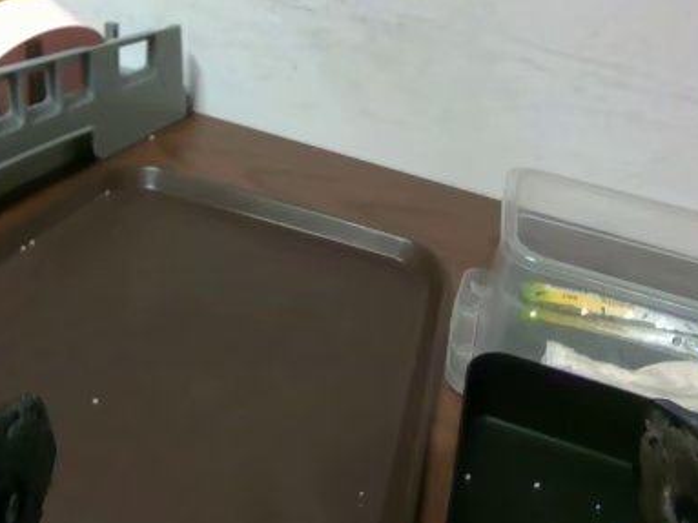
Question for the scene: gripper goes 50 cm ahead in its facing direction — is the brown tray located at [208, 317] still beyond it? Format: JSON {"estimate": false}
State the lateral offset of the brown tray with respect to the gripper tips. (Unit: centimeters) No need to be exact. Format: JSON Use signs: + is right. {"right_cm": -8}
